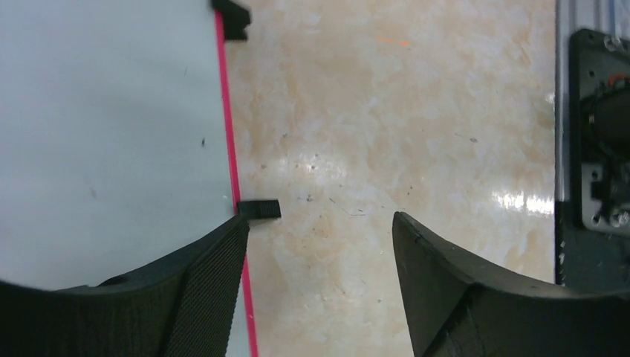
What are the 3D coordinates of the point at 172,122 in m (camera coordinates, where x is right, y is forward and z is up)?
(-0.091, 0.198, 0.035)

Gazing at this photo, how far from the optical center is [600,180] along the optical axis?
28.8 cm

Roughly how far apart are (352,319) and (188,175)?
0.153 metres

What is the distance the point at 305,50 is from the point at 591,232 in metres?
0.298

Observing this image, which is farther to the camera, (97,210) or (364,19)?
(364,19)

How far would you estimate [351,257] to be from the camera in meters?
0.241

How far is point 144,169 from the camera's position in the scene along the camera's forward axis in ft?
0.619

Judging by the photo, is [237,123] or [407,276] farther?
[237,123]

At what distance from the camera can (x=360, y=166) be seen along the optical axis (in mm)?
255

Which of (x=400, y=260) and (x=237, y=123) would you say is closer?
(x=400, y=260)

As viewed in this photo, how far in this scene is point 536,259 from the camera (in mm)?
272

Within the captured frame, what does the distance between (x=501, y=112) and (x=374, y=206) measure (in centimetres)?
15.2

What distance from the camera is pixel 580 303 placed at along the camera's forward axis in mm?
43

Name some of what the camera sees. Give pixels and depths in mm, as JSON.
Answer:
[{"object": "whiteboard", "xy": [104, 134], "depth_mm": 174}]

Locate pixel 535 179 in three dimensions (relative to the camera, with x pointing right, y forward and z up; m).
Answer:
(0.193, 0.285, -0.001)

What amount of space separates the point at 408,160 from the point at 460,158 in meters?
0.049

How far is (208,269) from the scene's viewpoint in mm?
96

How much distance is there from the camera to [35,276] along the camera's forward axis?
0.160 metres
